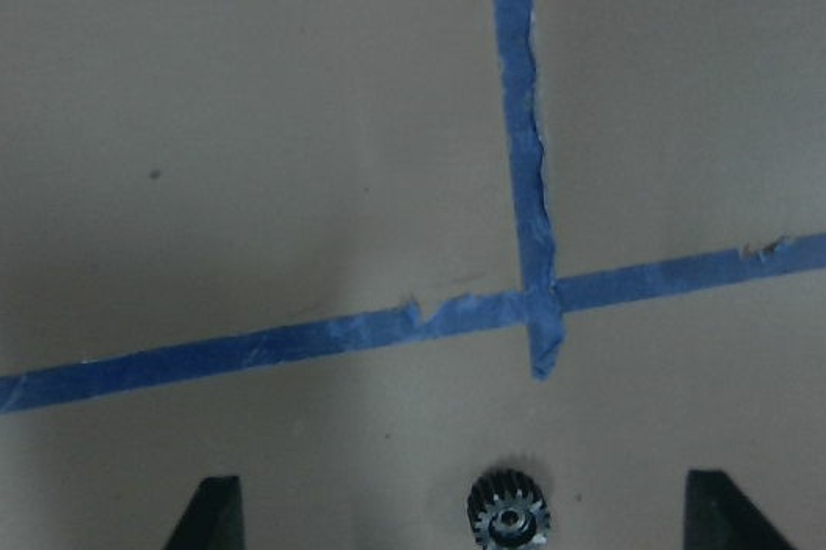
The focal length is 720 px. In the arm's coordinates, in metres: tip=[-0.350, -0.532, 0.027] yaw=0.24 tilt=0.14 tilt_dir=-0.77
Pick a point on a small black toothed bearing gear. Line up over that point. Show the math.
Small black toothed bearing gear: pixel (508, 511)
Where the gripper would land: (437, 407)
Offset right in the image ≈ 0.020 m
Offset up in the image ≈ -0.029 m
Image right, in the arm's axes = (cos(yaw), sin(yaw)) = (cos(0.24), sin(0.24)) = (0.971, 0.238)
Image up, in the arm's axes = (-sin(yaw), cos(yaw)) = (-0.238, 0.971)
Move = offset right · image right + offset up · image up = 0.020 · (0.971, 0.238) + (-0.029) · (-0.238, 0.971) = (0.026, -0.023) m
New position = tip + move = (-0.350, -0.532) + (0.026, -0.023) = (-0.324, -0.555) m
Distance to move = √(0.026² + (-0.023)²) = 0.035 m
Already lined up (within 0.02 m)? 0.035 ≥ 0.02, so no
